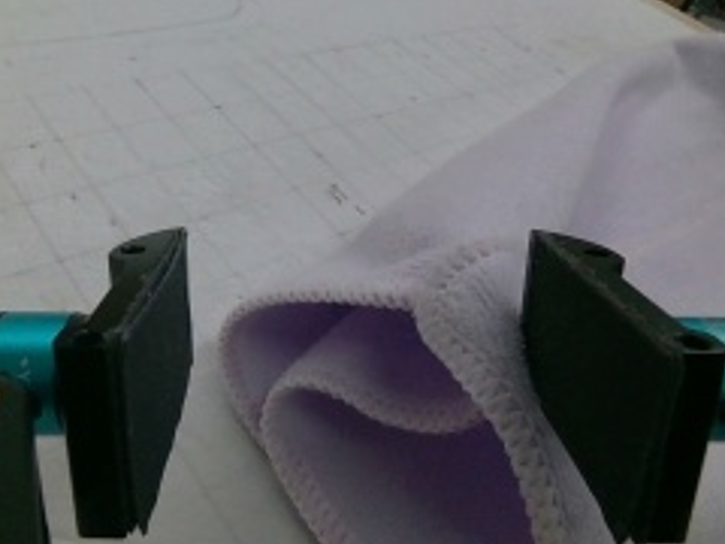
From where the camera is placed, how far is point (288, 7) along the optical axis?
1.009 feet

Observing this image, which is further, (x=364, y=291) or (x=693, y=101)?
(x=693, y=101)

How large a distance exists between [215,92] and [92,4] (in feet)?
0.240

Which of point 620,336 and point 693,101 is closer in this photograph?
point 620,336

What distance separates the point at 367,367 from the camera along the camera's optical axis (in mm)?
116

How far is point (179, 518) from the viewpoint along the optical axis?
0.129m

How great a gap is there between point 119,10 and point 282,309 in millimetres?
191

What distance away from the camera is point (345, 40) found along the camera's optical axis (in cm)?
30.2

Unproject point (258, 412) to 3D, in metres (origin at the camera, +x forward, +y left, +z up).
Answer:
(0.141, 0.023, -0.030)

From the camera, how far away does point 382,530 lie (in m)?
0.120

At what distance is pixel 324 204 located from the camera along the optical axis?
0.699 ft

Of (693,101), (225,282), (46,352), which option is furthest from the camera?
(693,101)

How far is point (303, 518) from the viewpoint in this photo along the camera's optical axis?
0.404 ft

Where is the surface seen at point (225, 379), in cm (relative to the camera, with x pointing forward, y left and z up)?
(14.9, 3.2, -2.5)

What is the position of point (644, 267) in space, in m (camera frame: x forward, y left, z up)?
(0.232, -0.094, 0.002)

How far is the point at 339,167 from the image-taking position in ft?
0.751

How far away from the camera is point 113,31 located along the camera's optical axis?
24.6cm

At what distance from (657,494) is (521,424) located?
0.021 meters

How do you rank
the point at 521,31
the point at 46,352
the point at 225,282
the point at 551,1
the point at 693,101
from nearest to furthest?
the point at 46,352
the point at 225,282
the point at 693,101
the point at 521,31
the point at 551,1

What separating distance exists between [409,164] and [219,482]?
14.4 centimetres

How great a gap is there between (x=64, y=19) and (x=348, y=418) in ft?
0.661

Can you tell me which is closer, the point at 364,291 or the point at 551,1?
the point at 364,291

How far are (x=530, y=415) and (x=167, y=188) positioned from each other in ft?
0.450
